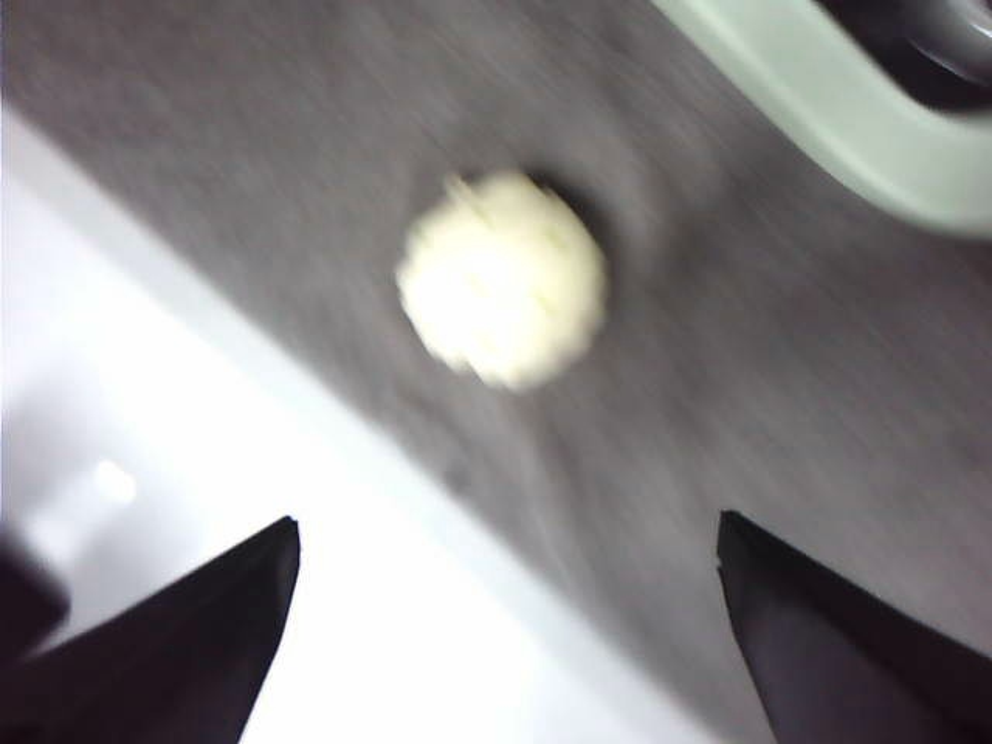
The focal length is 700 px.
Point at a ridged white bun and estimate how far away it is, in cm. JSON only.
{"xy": [501, 275], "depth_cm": 19.0}
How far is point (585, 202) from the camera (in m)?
0.21
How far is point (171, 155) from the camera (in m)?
0.22
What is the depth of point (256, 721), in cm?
26.8
